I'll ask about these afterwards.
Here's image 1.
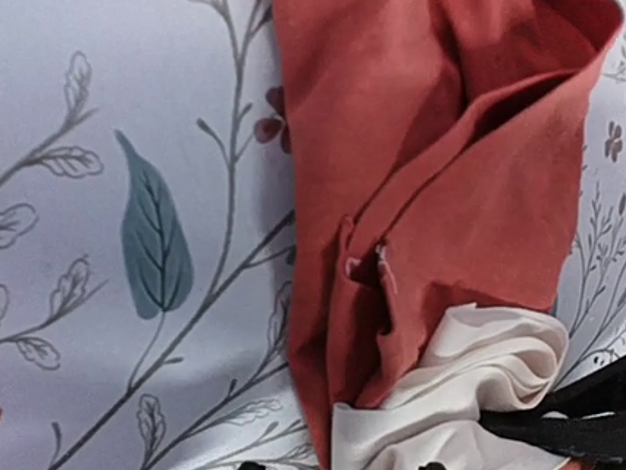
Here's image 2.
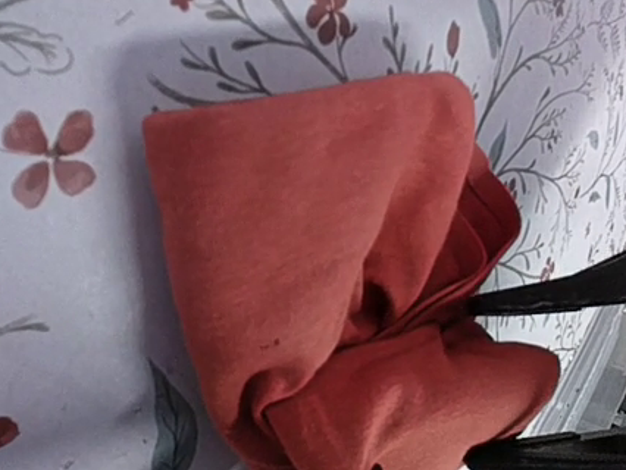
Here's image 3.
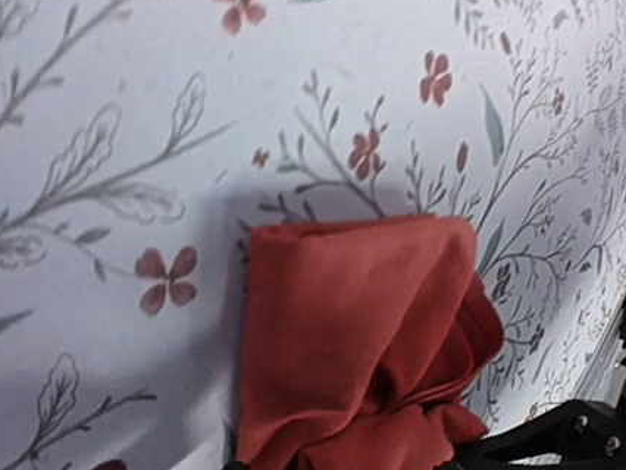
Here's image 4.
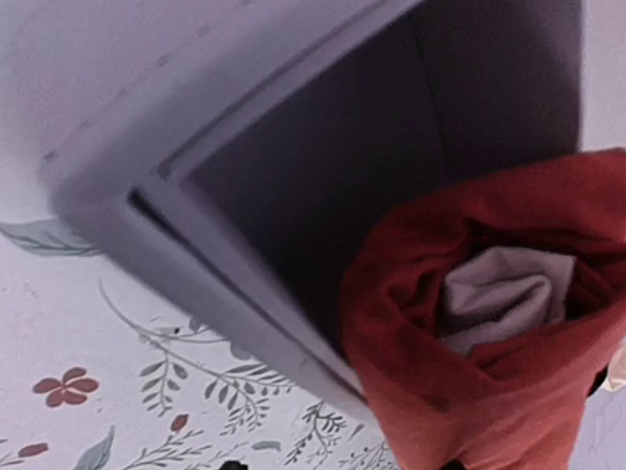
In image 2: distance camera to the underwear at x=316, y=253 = 8.2 centimeters
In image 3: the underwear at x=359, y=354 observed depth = 10.8 centimeters
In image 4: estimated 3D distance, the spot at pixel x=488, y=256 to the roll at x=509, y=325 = 1.3 centimeters
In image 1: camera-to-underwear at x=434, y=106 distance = 10.8 centimeters
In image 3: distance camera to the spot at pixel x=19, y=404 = 7.4 centimeters
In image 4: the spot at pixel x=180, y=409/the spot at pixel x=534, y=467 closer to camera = The spot at pixel x=534, y=467
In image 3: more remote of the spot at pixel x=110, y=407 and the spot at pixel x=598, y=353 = The spot at pixel x=598, y=353
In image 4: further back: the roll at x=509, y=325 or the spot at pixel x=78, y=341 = The spot at pixel x=78, y=341
